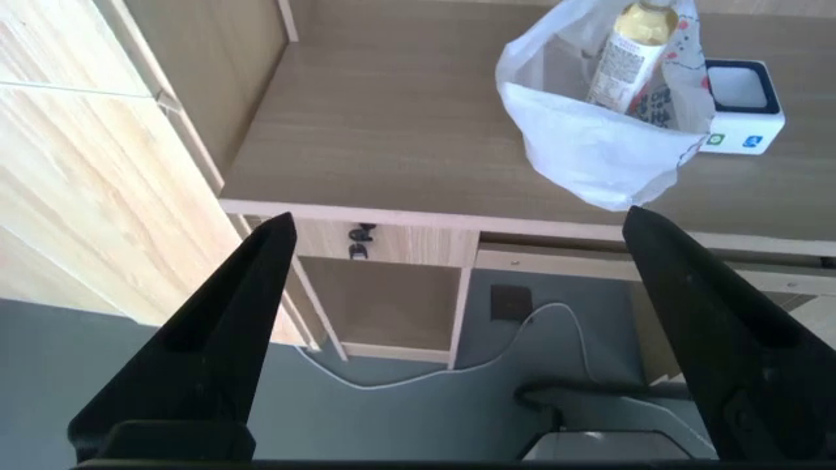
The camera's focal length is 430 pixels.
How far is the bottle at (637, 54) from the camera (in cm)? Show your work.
Real span ~ 6.0 cm
Edges: (608, 40), (654, 63)
Apparent span = sqrt((654 - 608)**2 + (63 - 40)**2) = 51 px
Distance = focal length * real span / apparent span = 430 * 6.0 / 51 = 50.6 cm
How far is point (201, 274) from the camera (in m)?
0.799
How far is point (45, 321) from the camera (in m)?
1.216
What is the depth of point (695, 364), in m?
0.096
